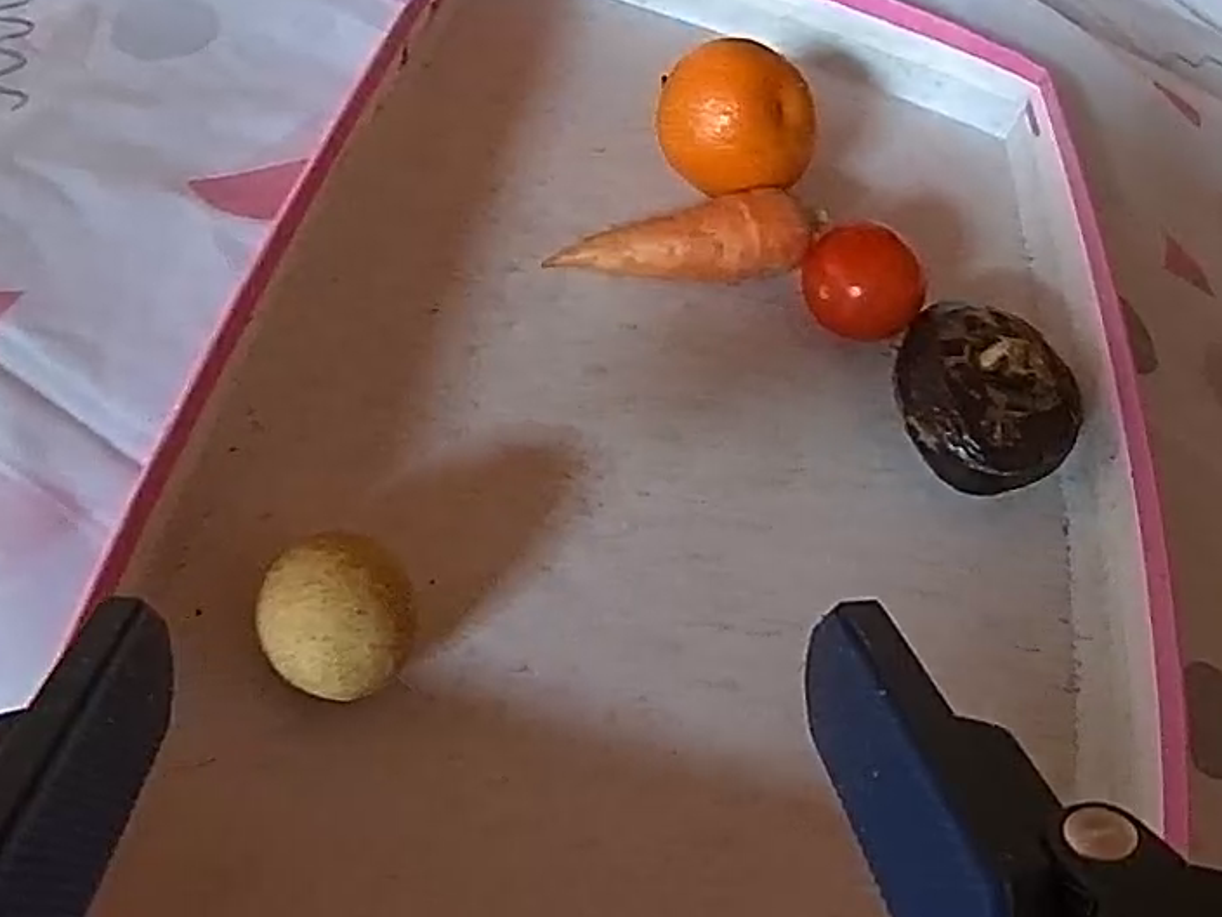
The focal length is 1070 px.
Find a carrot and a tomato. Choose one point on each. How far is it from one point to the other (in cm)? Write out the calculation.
Carrot: at (688, 233), depth ≈ 23.5 cm
Tomato: at (865, 283), depth ≈ 22.8 cm
Offset in the image plane ≈ 4.1 cm
Depth offset = 23.5 − 22.8 = 0.7 cm
Distance = √(offset in the image plane² + depth offset²) = √(4.1² + 0.7²) = 4.2 cm
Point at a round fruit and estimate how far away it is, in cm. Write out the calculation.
Pixel: (337, 617)
Opposite edges: (320, 699), (347, 536)
Size in pixels = √((347 − 320)² + (699 − 536)²) = 165 px
Real size ≈ 2.6 cm
Distance from the camera = focal length × real size ÷ size in pixels = 1070 × 2.6 ÷ 165 = 16.9 cm
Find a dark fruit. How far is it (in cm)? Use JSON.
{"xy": [983, 396], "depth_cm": 21.0}
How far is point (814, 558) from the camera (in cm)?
20.3
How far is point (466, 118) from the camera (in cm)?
26.7
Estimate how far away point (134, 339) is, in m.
0.208
